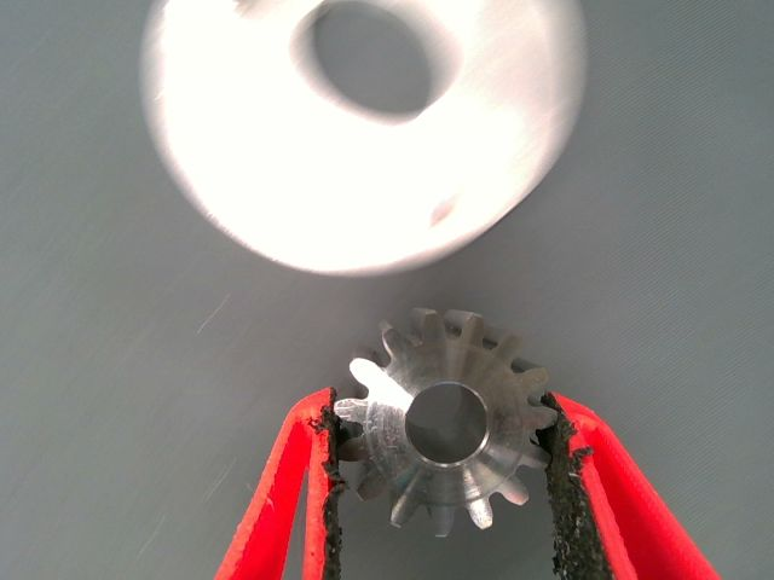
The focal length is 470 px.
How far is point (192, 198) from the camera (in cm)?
14.8
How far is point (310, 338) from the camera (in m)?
0.149
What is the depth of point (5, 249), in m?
0.141
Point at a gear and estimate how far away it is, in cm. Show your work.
Position in the image: (433, 464)
Opposite edges: (391, 510), (499, 331)
Span in the image = √((499 − 391)² + (510 − 331)²) = 209 px
Physical span ≈ 3.9 cm
Depth = focal length × physical span ÷ span in the image = 470 × 3.9 ÷ 209 = 8.8 cm
